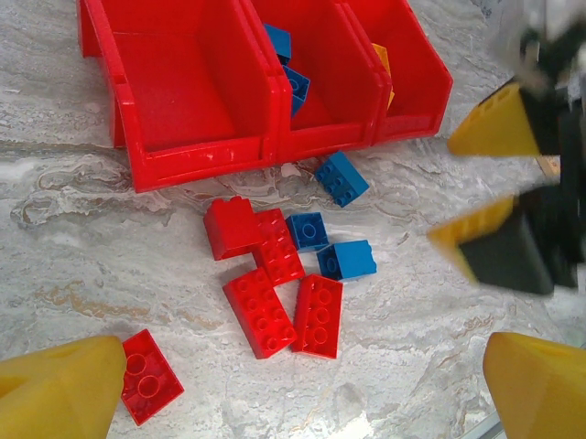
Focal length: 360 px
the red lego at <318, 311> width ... 1.5 inches.
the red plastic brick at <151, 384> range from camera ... 8.8 inches.
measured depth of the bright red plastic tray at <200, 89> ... 13.6 inches.
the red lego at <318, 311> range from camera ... 11.7 inches.
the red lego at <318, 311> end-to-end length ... 2.5 inches.
